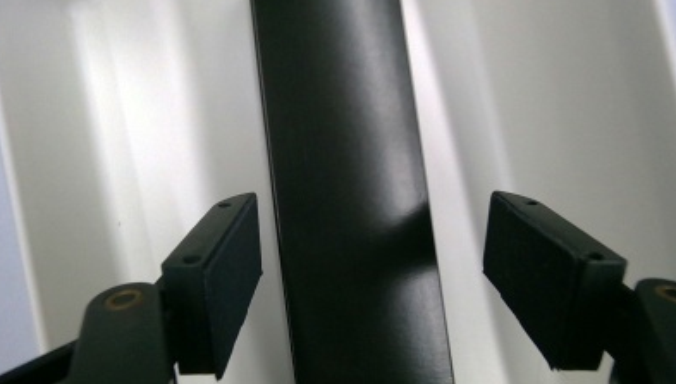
**Give me the range from the camera to pixel (355, 52).**
Around 11.7 cm

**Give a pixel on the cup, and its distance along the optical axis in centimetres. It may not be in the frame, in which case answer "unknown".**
unknown

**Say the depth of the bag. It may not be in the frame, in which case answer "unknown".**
unknown

**Let me know the depth of the long black box. It may not be in the frame, in which case answer "unknown".**
Around 11.2 cm

